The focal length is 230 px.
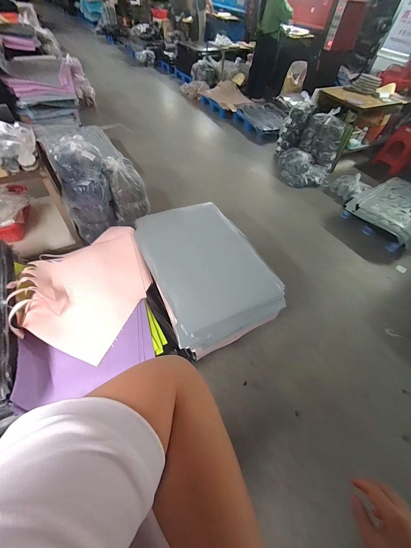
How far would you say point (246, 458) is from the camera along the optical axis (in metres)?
1.114

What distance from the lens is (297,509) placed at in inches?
38.73

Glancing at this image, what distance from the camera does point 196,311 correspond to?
3.744 ft

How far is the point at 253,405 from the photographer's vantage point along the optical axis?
49.77 inches

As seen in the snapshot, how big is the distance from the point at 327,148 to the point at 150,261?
7.310 feet

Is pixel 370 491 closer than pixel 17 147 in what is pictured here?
Yes

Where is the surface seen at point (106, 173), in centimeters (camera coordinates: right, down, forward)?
(-65.4, -66.9, 152.0)

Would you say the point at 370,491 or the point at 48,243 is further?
the point at 48,243

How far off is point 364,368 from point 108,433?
1.764 m

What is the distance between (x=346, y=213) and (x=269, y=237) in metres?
0.820

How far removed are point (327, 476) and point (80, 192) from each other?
1967mm

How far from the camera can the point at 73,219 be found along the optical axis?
5.151ft

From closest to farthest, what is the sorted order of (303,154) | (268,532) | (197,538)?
(197,538)
(268,532)
(303,154)

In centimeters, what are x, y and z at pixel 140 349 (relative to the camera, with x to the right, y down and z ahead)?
(-31.8, 36.7, 111.4)

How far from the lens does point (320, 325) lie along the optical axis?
161.3cm

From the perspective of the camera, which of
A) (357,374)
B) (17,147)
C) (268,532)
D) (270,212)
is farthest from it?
(270,212)

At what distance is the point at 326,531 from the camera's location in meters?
0.938

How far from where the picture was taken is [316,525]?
3.114 ft

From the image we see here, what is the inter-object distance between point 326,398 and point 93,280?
1.534 metres

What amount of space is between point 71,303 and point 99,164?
0.869m

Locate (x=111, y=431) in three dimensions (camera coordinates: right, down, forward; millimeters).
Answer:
(-60, 101, 147)

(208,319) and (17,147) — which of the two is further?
(17,147)

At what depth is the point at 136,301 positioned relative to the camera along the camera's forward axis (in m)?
1.272
